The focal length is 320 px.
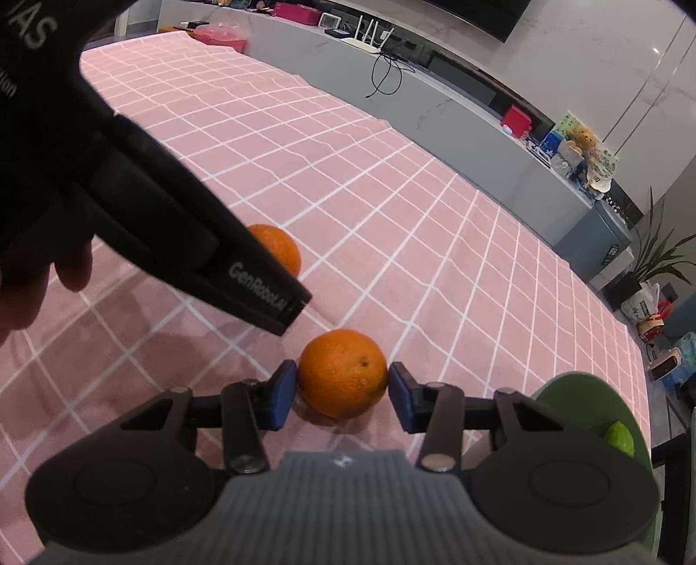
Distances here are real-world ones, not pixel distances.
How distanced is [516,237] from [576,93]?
1514mm

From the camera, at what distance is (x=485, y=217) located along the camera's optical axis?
1.245 ft

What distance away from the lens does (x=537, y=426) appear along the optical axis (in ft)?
0.234

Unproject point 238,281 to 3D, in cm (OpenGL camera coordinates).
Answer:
(-2.5, 0.3, -7.3)

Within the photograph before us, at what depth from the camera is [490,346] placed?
0.248 meters

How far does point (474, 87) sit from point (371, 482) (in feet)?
6.219

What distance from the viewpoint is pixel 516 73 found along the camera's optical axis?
47.37 inches

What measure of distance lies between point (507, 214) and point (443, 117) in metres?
1.196

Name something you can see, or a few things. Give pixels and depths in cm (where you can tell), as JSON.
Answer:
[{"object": "green fruit", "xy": [620, 436]}, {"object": "green bowl", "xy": [579, 390], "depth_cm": 15.0}]

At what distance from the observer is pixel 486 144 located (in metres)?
1.328

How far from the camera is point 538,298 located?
32.2 centimetres

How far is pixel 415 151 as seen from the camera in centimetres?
41.7

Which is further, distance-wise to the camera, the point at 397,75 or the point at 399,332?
the point at 397,75

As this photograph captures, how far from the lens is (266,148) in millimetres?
295

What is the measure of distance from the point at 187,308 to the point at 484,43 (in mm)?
1812

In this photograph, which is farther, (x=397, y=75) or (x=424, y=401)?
(x=397, y=75)

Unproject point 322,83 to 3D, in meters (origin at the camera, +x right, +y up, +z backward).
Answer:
(-0.121, 1.113, -1.465)
